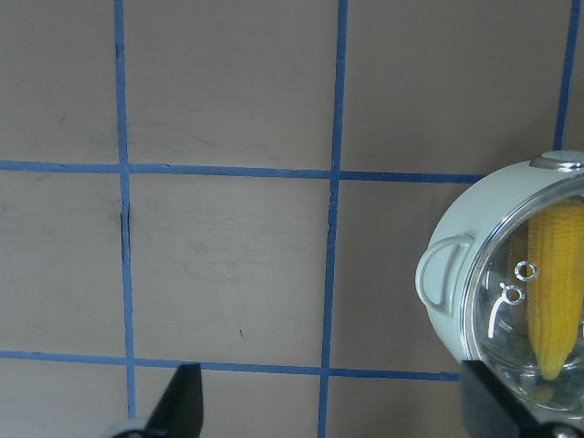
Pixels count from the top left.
Query: gripper has to go right for the corn at (557, 228)?
Result: yes
Query: Would the corn at (557, 228) remain out ahead of the end effector after it moves 10 cm forward?
Result: yes
Query: Gripper-frame vertical error to the corn at (557, 228) (cm)?
Result: 2.7 up
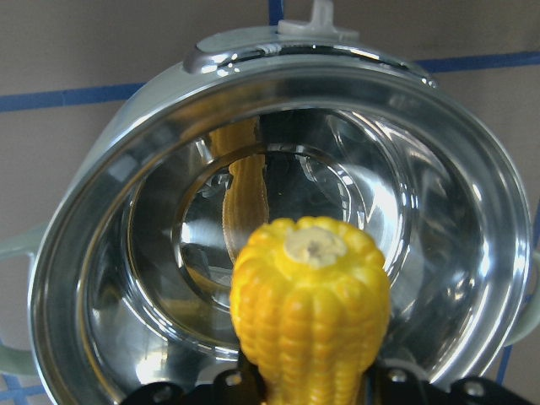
Query: gripper has to go right for the pot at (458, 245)?
Result: yes
Query: Would the pot remain out ahead of the end effector after it moves 4.1 cm forward?
Result: yes
Query: Gripper-frame vertical error to the corn at (310, 290) (cm)?
Result: 4.0 up
